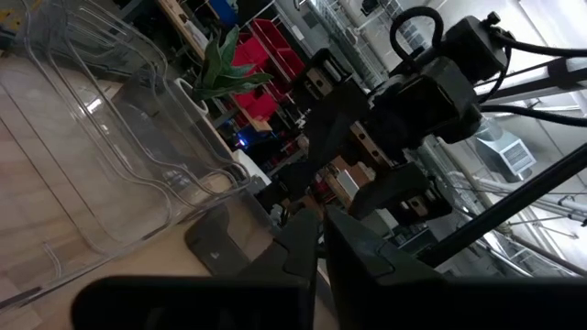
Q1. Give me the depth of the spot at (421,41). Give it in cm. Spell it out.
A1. three hundred fifty centimetres

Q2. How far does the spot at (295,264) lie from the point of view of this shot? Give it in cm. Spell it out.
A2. six centimetres

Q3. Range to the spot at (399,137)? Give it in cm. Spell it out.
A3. twenty-eight centimetres

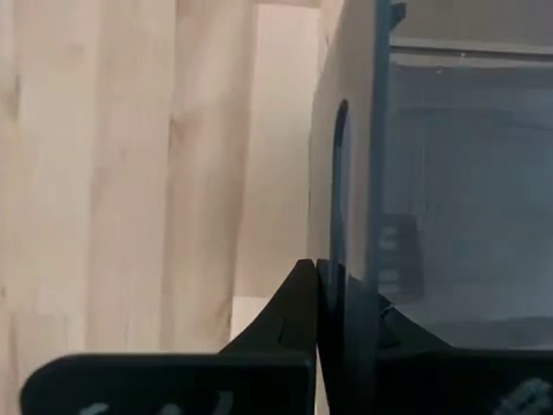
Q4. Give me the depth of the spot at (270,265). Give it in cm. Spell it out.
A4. twenty-five centimetres

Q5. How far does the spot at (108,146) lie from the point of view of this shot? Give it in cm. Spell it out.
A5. twenty-four centimetres

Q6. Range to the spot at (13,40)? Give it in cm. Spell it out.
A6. twenty-three centimetres

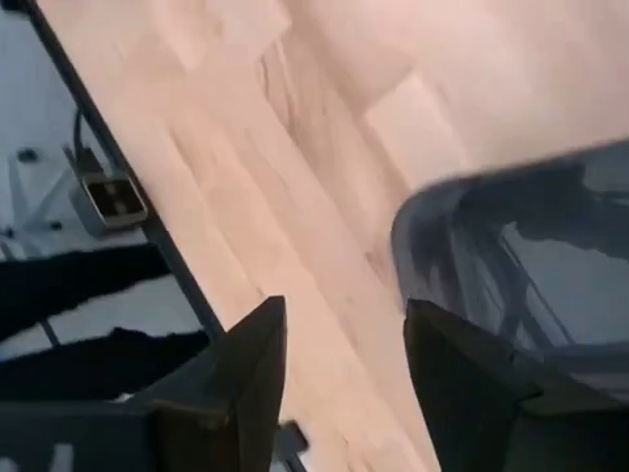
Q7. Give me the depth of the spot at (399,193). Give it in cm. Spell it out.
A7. twenty-seven centimetres

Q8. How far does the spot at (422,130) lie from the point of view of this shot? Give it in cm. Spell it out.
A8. twenty-six centimetres

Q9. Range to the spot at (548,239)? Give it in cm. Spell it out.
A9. twenty-two centimetres

